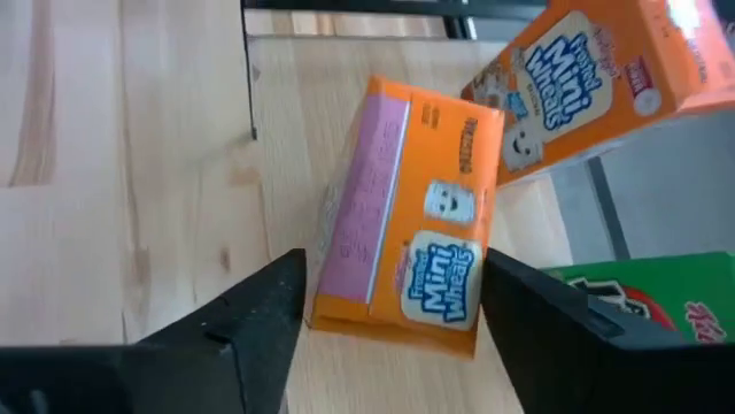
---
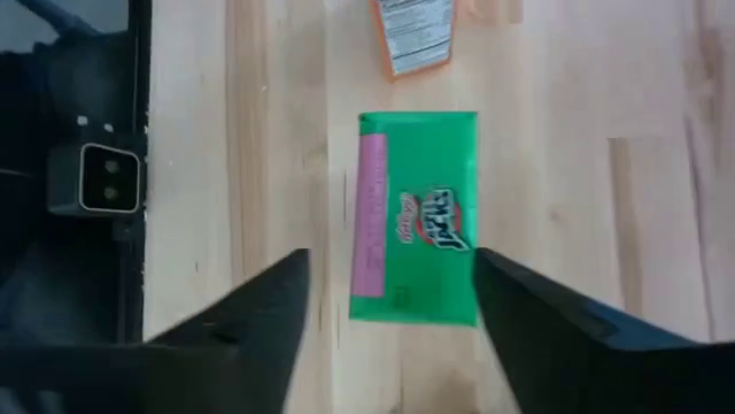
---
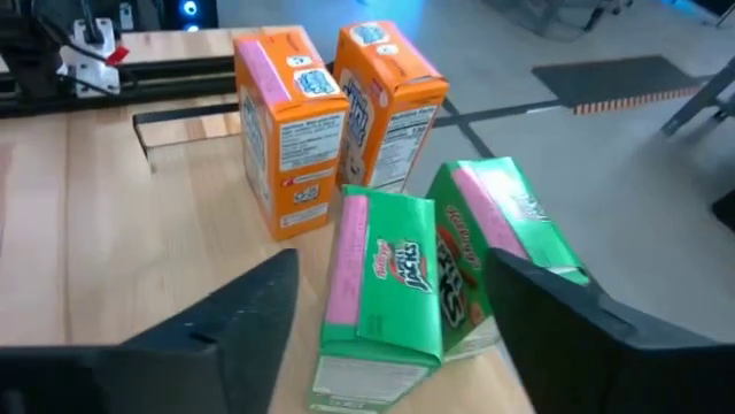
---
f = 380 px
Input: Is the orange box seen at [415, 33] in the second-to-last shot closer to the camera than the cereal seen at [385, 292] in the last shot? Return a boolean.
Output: false
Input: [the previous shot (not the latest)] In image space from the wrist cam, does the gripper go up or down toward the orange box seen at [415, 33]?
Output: up
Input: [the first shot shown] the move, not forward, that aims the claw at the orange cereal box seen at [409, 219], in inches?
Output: right 0.0 in; up 0.7 in
